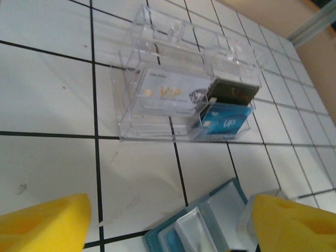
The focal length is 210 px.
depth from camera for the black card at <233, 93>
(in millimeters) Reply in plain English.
280 mm, roughly.
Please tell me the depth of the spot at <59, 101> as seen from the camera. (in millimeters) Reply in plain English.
It's 217 mm away.
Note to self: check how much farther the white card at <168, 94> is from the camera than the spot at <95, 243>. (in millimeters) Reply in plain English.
About 53 mm further away.
